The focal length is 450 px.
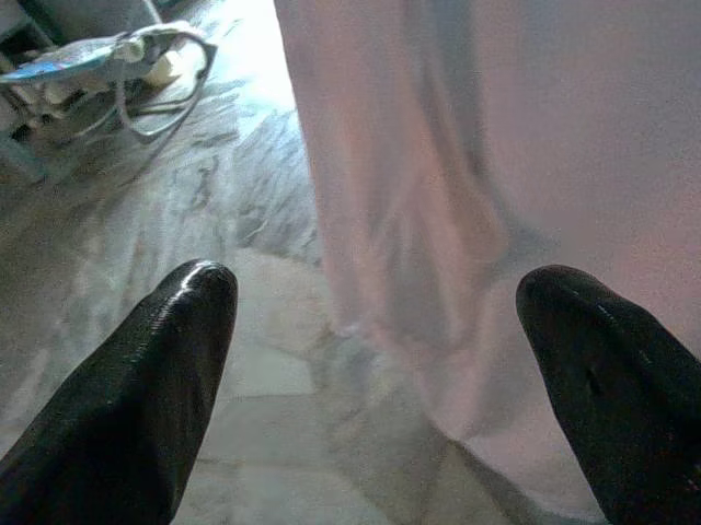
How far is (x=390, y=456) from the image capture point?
0.702 meters

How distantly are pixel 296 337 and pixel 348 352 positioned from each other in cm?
11.5

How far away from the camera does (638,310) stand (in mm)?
73

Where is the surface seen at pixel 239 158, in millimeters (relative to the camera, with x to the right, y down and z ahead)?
(-322, -295, 1279)

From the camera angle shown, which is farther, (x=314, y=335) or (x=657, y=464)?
(x=314, y=335)

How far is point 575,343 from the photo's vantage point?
0.079 meters

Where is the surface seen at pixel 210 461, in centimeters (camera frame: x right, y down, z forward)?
(-24.7, 35.4, 77.9)

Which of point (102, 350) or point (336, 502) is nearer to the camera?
point (102, 350)

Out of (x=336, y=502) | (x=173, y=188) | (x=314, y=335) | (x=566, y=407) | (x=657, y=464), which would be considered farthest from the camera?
(x=173, y=188)

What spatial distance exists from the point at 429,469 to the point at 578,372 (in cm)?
67.2

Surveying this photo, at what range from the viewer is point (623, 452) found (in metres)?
0.067

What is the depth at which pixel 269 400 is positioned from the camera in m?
0.816

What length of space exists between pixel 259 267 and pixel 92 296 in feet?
1.457

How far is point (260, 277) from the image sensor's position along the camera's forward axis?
98.1 cm

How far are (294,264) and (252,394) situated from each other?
290mm

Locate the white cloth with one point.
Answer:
[460,197]

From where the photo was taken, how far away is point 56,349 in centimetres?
101.5

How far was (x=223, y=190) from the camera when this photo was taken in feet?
3.951
